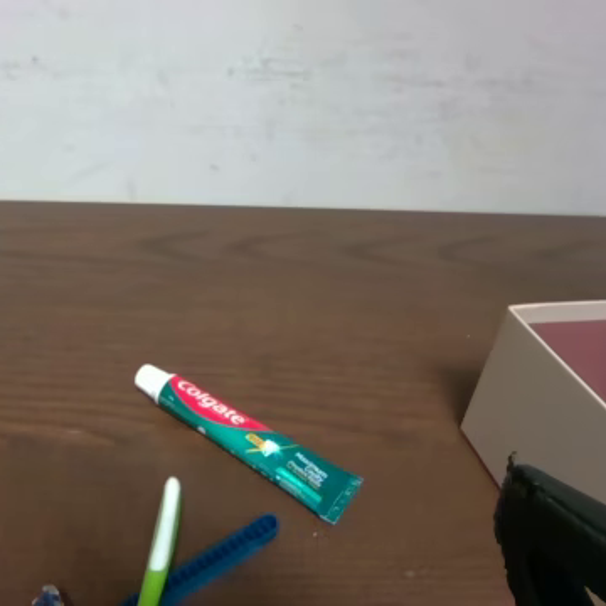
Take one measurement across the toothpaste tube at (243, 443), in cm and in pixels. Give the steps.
Physical span ≈ 14.2 cm
Edges: (135, 382), (348, 502)
Apparent span = sqrt((348 - 135)^2 + (502 - 382)^2) = 244 px
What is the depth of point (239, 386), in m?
0.36
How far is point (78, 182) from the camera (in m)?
0.59
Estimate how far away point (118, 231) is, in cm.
54.5
